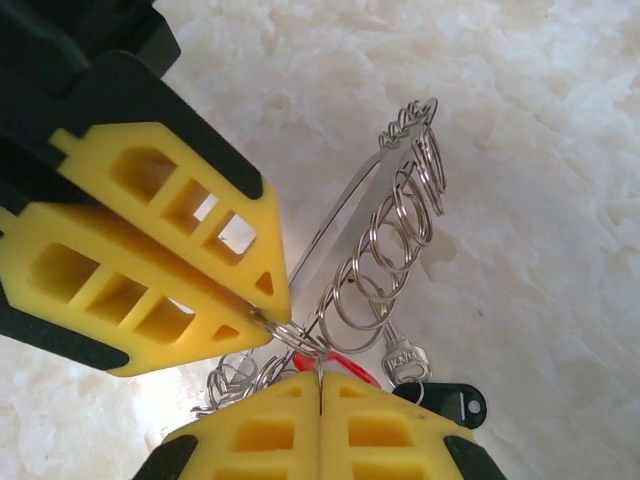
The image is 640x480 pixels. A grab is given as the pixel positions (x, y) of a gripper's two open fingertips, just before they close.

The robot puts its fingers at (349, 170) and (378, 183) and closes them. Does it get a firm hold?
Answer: Yes

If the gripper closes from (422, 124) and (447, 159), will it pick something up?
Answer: No

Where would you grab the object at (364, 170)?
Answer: [[345, 167], [371, 203]]

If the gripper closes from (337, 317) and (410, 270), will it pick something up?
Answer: No

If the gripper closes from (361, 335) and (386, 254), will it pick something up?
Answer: No

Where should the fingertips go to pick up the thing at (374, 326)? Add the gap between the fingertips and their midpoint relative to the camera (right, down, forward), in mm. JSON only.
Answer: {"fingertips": [[337, 272], [413, 316]], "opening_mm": 49, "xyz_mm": [31, 28, 224]}

